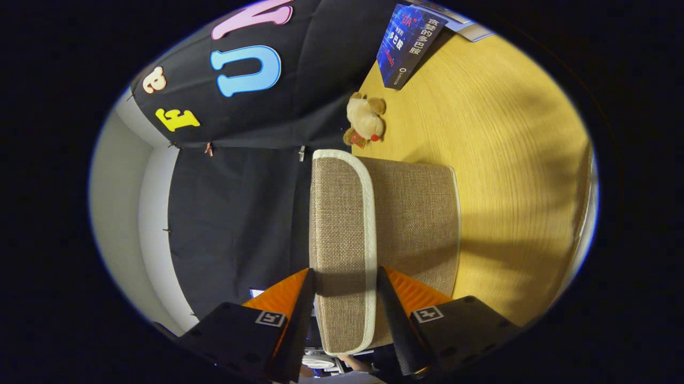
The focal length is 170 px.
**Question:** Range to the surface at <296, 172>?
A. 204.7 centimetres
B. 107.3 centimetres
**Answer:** B

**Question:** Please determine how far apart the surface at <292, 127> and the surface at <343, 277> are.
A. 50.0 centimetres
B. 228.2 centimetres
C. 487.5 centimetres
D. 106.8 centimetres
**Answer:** D

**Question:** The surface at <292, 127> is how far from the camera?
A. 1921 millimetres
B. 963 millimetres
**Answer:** B

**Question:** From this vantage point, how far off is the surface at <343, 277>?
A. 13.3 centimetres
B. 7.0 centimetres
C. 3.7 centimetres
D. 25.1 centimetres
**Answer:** A

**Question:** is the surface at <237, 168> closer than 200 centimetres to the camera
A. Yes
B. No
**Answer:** A

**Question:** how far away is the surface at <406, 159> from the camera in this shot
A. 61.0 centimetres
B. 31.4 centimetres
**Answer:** B

